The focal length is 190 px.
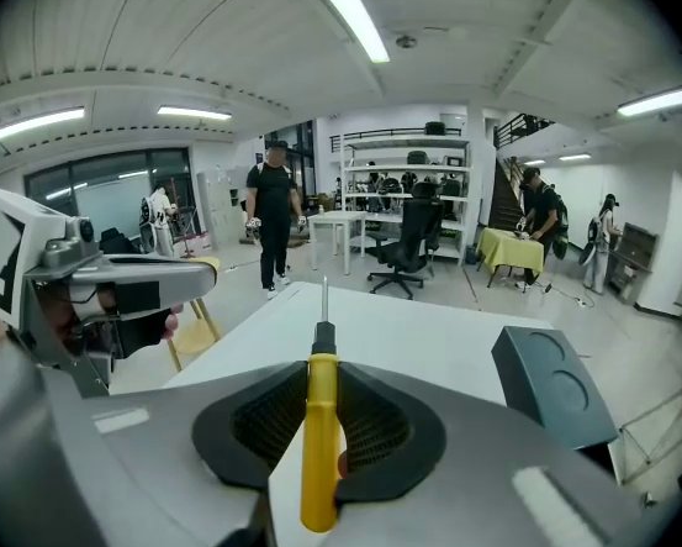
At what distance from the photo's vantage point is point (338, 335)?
0.398 m

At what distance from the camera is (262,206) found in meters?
1.721

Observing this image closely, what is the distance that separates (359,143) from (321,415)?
3.381 m

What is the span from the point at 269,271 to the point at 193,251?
280.9cm

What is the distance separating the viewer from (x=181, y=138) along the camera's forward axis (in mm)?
2711

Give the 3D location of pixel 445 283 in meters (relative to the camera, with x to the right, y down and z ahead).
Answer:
(1.335, 0.124, 2.225)

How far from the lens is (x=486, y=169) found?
3.640 meters

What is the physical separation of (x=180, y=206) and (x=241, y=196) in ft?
5.037

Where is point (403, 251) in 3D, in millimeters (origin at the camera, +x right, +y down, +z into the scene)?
(593, -209, 1715)

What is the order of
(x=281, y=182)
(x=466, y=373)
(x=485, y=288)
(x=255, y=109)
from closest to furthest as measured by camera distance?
1. (x=466, y=373)
2. (x=281, y=182)
3. (x=485, y=288)
4. (x=255, y=109)

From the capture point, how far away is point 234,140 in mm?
3817

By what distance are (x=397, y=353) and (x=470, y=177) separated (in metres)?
3.236

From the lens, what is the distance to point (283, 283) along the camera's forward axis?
2.338 m

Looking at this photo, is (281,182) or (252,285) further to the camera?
(252,285)

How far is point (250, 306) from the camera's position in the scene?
6.235 ft

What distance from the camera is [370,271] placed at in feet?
8.552

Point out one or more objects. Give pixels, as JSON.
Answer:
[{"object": "screwdriver", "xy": [320, 448]}]
